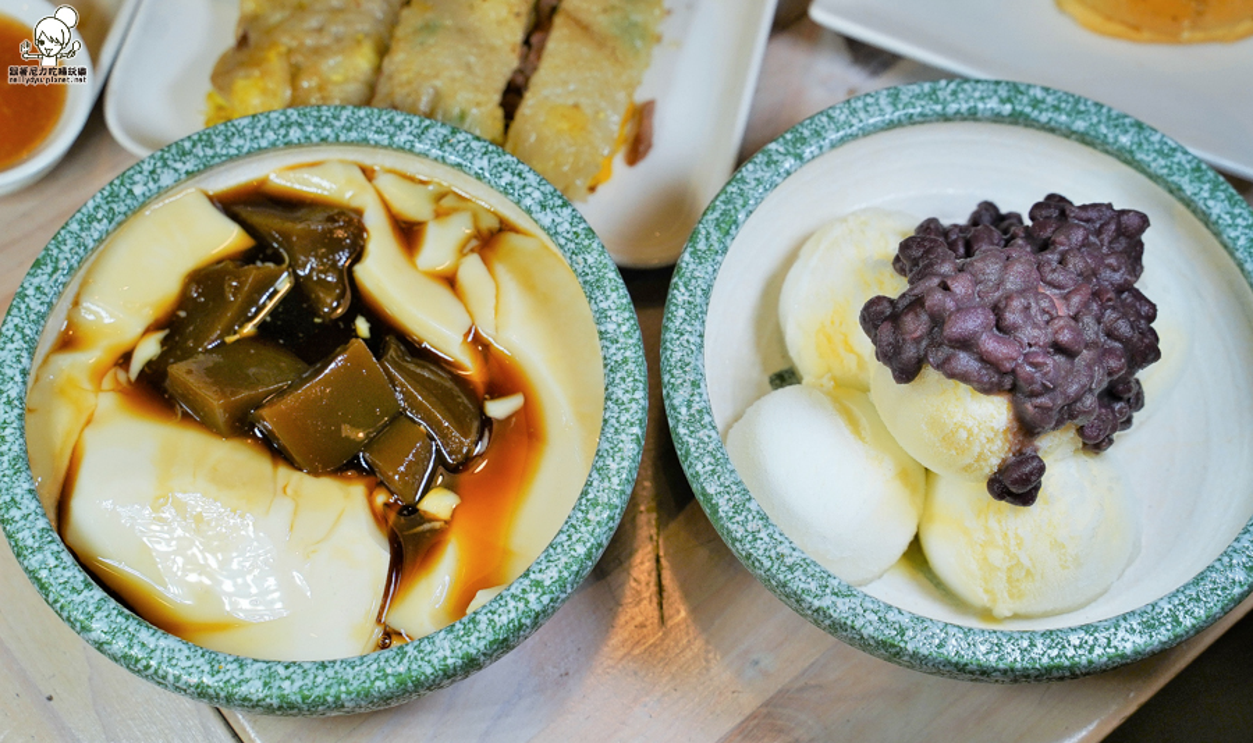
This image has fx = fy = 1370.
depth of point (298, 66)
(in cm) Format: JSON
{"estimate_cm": 43.3}
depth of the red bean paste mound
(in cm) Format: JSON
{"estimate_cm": 30.6}
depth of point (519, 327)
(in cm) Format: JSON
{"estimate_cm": 35.2}
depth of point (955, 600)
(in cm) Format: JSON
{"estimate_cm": 34.7}
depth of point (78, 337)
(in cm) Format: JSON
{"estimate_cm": 34.0}
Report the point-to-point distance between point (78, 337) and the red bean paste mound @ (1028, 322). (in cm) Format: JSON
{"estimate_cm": 22.8}
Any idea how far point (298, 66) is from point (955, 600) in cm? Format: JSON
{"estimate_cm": 25.7}
